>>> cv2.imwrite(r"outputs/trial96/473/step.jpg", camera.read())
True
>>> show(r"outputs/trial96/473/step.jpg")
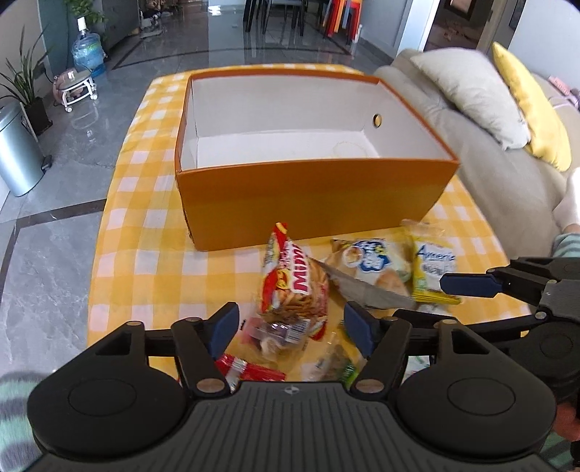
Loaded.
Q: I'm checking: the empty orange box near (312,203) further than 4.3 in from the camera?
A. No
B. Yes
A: B
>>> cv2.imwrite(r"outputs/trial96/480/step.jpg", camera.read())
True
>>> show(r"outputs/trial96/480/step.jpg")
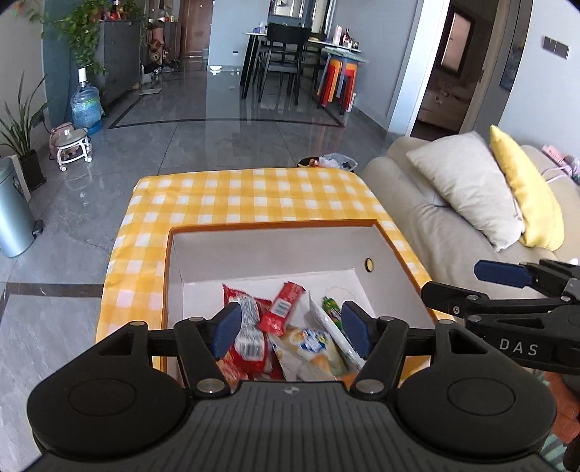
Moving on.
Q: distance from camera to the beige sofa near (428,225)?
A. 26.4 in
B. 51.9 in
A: A
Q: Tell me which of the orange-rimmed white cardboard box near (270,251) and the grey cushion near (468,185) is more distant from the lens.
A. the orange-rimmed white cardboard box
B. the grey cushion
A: B
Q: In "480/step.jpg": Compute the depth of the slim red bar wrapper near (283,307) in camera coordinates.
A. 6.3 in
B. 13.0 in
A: B
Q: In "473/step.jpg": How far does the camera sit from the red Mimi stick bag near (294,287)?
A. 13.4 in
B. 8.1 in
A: B
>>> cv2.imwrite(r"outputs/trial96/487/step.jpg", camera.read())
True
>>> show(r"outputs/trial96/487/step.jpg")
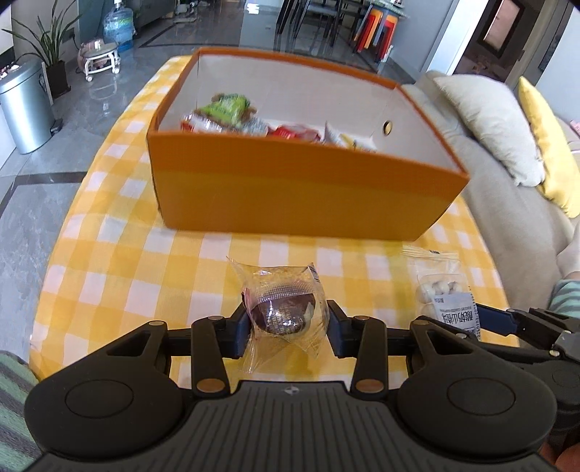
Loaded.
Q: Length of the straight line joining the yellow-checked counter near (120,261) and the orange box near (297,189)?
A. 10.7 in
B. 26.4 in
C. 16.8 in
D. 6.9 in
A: D
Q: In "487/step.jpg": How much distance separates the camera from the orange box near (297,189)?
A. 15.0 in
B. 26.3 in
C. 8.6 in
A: C
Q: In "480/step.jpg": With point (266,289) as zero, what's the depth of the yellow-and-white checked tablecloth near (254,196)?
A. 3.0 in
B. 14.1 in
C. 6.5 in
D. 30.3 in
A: C
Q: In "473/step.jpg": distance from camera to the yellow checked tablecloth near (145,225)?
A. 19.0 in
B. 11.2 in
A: B
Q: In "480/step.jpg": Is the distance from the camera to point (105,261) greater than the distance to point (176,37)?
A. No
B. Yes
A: A
